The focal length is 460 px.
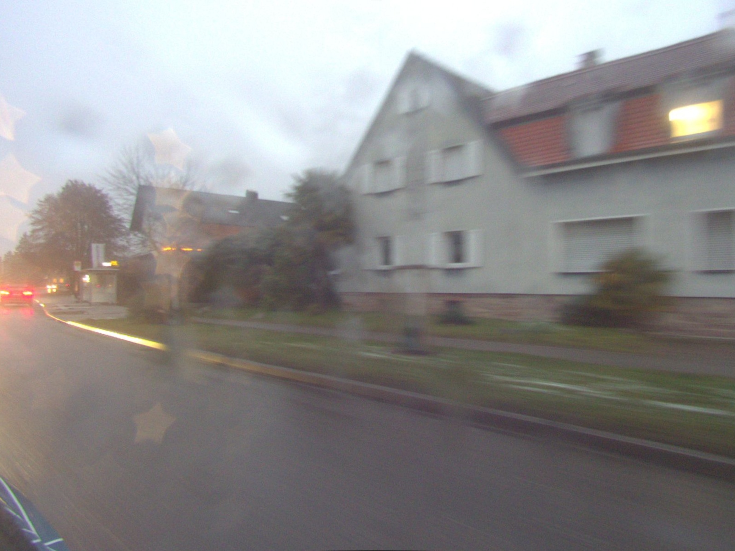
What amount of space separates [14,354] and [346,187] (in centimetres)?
1185

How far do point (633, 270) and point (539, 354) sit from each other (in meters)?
3.76

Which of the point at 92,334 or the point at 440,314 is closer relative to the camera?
the point at 440,314

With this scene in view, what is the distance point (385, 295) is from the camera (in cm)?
1729

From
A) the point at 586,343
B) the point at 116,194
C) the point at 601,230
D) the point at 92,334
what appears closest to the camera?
the point at 586,343

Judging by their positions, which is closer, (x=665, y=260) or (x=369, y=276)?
(x=665, y=260)

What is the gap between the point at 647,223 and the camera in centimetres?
1165

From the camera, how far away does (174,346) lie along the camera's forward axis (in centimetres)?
1097

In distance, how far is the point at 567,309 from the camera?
12.6 m

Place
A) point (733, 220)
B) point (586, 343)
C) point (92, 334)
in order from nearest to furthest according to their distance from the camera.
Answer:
point (586, 343), point (733, 220), point (92, 334)

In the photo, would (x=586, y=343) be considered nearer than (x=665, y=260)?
Yes

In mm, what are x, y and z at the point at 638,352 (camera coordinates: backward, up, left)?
(-9304, -1537, -5582)

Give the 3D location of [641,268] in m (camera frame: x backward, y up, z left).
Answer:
(-11.27, 0.17, -6.84)

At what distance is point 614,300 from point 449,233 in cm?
571

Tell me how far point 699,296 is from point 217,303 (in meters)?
25.9

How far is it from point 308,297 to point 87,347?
9.06 meters

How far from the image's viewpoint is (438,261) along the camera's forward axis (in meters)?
15.6

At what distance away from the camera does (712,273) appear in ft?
35.6

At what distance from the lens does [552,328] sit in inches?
442

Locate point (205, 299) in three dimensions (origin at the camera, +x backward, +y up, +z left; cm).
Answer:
(-2911, -144, 1018)

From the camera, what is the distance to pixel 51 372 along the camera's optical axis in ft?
27.5

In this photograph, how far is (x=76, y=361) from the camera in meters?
9.88

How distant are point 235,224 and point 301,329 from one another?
3209 centimetres
